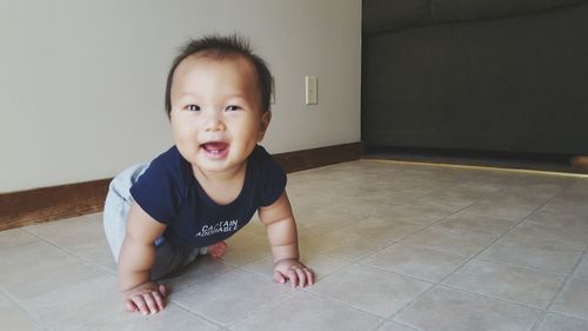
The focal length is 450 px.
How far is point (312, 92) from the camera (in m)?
1.591
